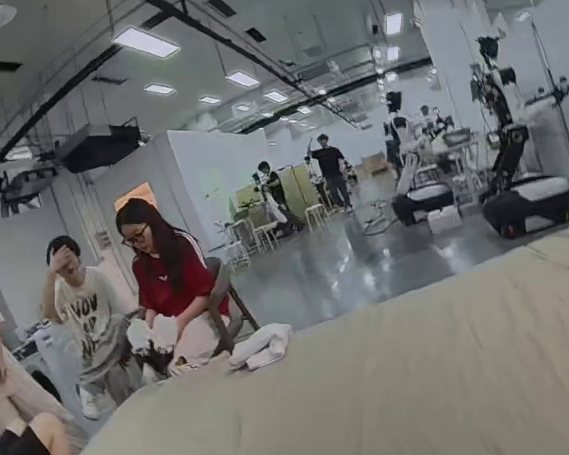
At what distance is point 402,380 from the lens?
70.0cm

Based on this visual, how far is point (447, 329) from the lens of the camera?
0.801 meters

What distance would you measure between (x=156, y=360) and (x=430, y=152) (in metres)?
3.609

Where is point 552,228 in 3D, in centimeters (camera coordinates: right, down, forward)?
(190.3, -4.3, 225.6)

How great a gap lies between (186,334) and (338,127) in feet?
21.445

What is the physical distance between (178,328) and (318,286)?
2222mm

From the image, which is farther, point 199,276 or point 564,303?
point 199,276

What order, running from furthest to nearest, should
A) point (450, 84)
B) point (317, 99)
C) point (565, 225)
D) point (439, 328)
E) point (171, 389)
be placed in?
point (317, 99) → point (450, 84) → point (565, 225) → point (171, 389) → point (439, 328)

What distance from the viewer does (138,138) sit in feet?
24.831

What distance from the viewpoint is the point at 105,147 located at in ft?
23.086

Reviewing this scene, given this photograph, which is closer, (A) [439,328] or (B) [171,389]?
(A) [439,328]

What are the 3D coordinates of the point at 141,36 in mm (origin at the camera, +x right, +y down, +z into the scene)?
(-1911, -2309, 4267)

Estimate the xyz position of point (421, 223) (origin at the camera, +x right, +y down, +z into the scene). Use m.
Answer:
(1.517, -0.061, 4.055)

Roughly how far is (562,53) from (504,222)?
5.131ft

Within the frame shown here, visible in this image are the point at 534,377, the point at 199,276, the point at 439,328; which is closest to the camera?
the point at 534,377

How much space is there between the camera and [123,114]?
754.0 centimetres

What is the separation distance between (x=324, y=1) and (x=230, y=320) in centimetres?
718.7

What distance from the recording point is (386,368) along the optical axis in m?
0.770

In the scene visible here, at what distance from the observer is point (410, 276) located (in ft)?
9.060

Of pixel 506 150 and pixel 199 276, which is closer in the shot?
pixel 199 276

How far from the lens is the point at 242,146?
26.022 ft

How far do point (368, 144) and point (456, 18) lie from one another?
9.479 ft

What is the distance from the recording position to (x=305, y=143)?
7687mm
